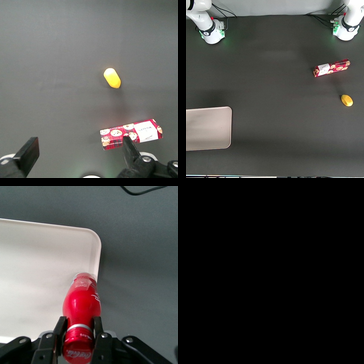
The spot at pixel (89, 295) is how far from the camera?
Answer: 171 mm.
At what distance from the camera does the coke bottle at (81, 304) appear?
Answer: 156 mm.
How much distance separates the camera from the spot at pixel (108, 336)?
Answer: 105 mm.
